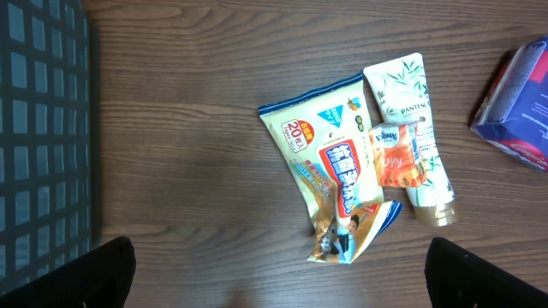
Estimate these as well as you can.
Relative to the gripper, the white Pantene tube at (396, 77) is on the right.
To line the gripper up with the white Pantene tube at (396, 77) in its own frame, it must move 0.7 centimeters up.
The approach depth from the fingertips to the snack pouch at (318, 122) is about 23.7 centimeters.
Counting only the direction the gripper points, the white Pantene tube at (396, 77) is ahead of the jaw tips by 28.1 centimeters.
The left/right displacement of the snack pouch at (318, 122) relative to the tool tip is 5.2 centimeters to the right.
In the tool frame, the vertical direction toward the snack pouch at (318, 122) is down.
